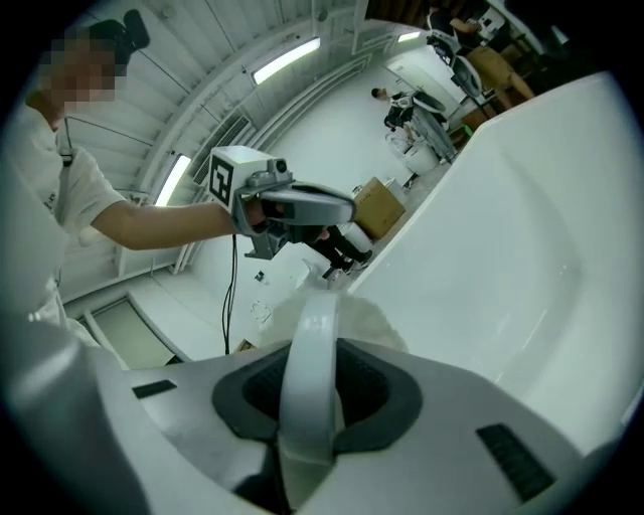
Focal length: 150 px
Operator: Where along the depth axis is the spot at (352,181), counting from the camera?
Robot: 2.51 meters
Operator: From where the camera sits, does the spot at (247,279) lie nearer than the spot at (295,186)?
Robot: No
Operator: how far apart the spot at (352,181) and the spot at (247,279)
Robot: 2.70 meters
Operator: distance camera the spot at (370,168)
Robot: 2.46 meters
